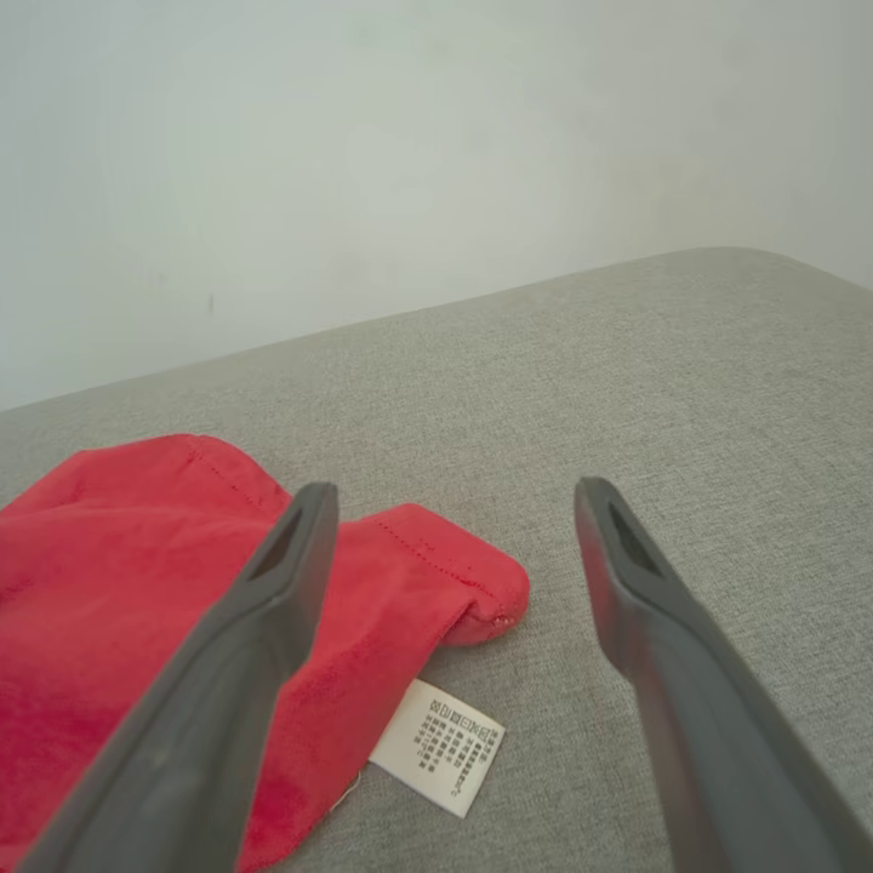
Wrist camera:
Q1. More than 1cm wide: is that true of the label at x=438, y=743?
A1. Yes

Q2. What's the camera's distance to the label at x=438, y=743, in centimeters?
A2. About 17.1cm

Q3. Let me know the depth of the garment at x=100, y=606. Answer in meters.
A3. About 0.189m

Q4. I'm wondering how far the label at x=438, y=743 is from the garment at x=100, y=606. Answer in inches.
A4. About 4.7in

